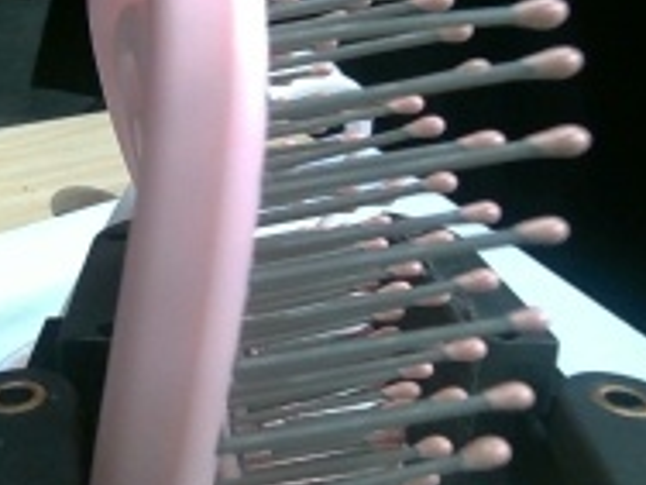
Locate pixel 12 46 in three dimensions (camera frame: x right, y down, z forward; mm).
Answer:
(-842, -532, 1912)

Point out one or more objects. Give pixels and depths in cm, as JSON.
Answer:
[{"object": "pink hairbrush", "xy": [183, 249], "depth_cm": 5.4}]

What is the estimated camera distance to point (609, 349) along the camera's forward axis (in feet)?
1.585

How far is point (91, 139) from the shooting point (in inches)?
16.98

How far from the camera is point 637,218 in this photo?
122.6 centimetres

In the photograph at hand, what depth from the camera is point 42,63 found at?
1495 mm

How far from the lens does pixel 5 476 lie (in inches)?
2.27

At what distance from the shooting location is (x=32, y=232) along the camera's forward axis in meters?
0.318

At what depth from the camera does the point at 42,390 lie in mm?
69

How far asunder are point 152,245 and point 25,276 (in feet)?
0.867

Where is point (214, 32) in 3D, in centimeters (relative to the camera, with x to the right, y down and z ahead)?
(-0.8, -1.6, 5.5)

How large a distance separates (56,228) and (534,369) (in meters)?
0.283

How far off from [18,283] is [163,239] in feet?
0.855

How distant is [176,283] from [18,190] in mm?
344

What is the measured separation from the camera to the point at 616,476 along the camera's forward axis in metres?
0.067
